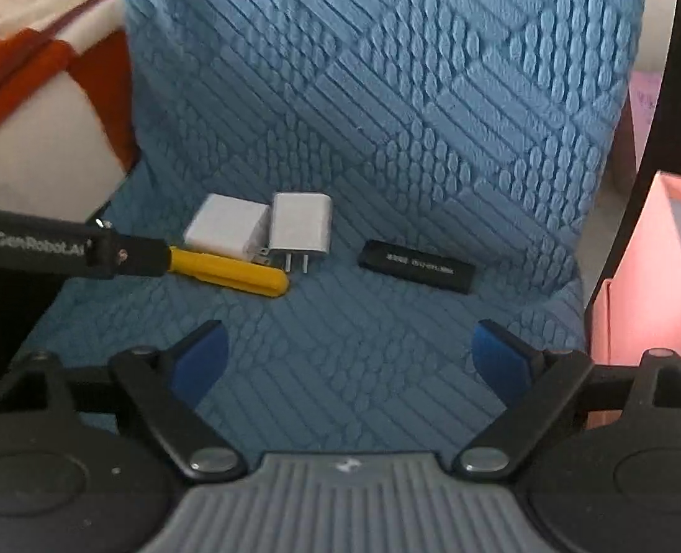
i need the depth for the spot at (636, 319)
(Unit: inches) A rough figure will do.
That's 7 in.
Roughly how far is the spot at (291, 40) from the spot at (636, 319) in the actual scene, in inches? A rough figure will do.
Around 10 in.
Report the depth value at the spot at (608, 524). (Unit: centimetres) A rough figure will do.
Roughly 4 cm from the viewpoint.
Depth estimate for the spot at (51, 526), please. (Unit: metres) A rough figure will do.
0.04 m from the camera.
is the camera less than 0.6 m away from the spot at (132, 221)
Yes
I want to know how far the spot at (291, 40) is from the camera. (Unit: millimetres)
It's roughly 273 mm from the lens.
